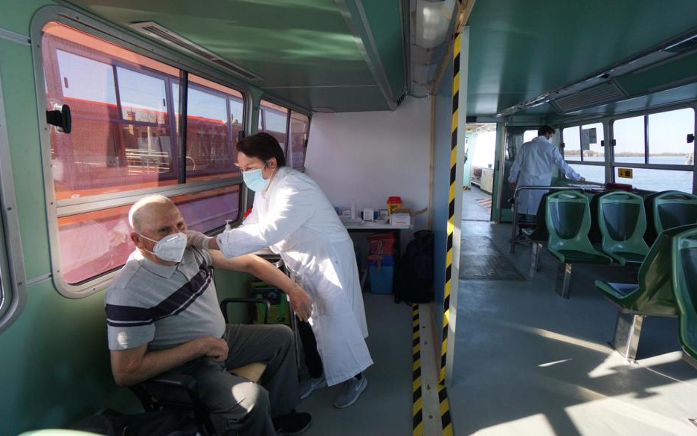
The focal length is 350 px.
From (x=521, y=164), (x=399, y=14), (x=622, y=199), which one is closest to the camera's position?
(x=399, y=14)

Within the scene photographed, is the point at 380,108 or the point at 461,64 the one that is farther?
the point at 380,108

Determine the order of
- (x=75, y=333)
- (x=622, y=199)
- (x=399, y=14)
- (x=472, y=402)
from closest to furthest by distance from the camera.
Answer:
1. (x=75, y=333)
2. (x=399, y=14)
3. (x=472, y=402)
4. (x=622, y=199)

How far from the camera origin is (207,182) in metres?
2.90

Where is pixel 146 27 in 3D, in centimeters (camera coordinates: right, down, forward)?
(-101, -95, 173)

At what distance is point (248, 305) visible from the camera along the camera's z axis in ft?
11.0

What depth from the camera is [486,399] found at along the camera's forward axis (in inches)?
97.2

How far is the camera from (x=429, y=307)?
3.96 metres

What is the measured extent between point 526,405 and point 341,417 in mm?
1284

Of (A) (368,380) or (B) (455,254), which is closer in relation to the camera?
(B) (455,254)

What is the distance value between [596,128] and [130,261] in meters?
7.75

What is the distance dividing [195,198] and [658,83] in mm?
5047

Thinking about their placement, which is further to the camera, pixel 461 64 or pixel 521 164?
pixel 521 164

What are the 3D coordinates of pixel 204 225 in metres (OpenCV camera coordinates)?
(-1.32, 0.07, 3.18)

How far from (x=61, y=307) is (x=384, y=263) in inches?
128

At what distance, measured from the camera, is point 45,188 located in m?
1.48

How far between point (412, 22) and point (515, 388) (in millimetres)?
2723

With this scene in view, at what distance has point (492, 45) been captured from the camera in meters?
2.86

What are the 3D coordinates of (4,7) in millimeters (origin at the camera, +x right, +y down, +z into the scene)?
(-1265, -777, 1274)

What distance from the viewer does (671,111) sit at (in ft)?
15.7

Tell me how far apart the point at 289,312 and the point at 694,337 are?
275 cm

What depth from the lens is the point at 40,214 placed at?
146 cm

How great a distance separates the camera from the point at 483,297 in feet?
13.6
